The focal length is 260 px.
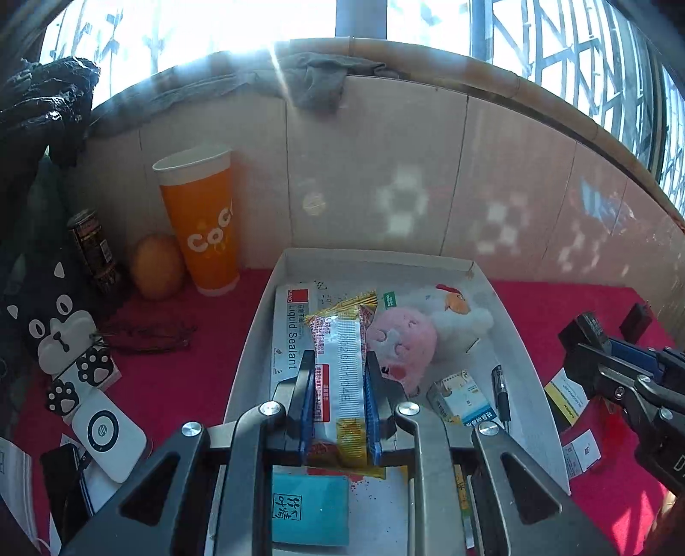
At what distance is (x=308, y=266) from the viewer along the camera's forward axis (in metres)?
0.324

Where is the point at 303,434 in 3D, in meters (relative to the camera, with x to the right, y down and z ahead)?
(-0.011, 0.046, 0.074)

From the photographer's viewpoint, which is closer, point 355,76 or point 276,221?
point 355,76

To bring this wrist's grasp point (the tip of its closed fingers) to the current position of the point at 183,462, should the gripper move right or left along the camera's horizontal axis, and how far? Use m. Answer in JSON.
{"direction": "left", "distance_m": 0.042}

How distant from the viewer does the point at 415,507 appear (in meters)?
0.045

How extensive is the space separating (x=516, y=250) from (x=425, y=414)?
1.198 feet

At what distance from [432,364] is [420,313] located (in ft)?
0.228

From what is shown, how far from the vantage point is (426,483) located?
0.049m

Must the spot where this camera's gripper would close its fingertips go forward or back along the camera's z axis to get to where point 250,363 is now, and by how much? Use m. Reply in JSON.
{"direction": "forward", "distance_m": 0.070}

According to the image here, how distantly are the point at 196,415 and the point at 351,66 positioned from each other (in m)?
0.368

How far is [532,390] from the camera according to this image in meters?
0.181

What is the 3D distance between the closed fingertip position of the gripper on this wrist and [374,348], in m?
0.073

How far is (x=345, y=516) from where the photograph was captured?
0.116 metres

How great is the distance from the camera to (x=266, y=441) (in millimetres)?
69

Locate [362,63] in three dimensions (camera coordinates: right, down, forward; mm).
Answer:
(25, -240, 202)

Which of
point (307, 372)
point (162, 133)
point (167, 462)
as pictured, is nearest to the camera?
point (167, 462)

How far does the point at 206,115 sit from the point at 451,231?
1.091 feet

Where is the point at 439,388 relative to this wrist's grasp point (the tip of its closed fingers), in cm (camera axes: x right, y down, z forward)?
(8.1, 4.5, 6.3)

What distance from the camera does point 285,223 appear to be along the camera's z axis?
0.311 meters

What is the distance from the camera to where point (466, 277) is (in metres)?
0.326

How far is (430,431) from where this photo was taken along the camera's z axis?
6.8cm

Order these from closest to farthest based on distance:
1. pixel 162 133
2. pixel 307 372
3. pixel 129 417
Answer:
pixel 307 372, pixel 129 417, pixel 162 133

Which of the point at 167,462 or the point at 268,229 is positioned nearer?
the point at 167,462

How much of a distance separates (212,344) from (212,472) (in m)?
0.206

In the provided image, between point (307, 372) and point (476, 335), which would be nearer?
point (307, 372)

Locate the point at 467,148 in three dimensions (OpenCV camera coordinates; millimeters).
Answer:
(150, -165, 249)

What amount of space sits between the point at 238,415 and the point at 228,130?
281 mm
